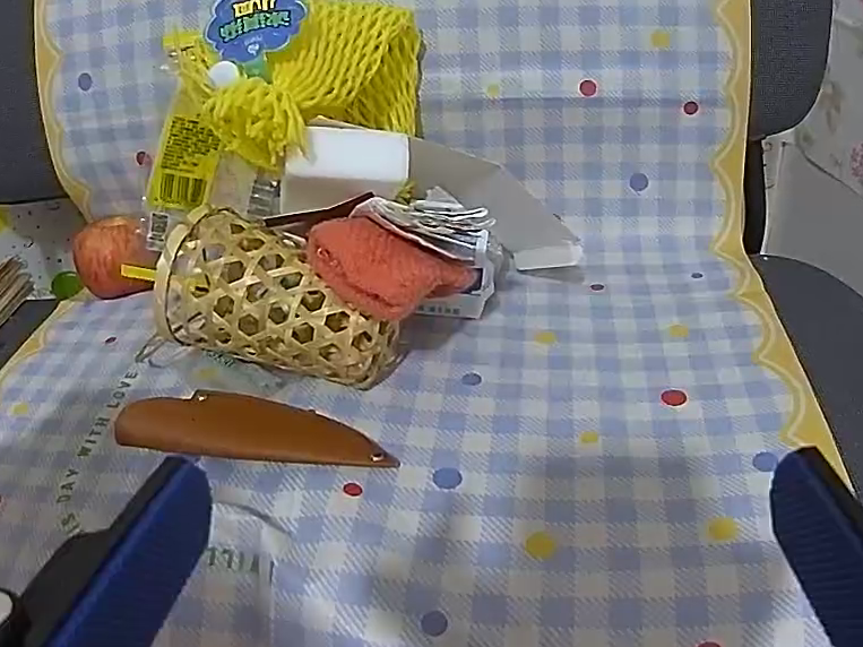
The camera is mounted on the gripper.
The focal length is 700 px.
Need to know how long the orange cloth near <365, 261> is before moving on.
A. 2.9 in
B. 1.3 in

A

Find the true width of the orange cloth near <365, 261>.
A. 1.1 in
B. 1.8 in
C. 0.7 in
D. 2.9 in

B

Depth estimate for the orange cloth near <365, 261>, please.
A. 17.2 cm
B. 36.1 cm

B

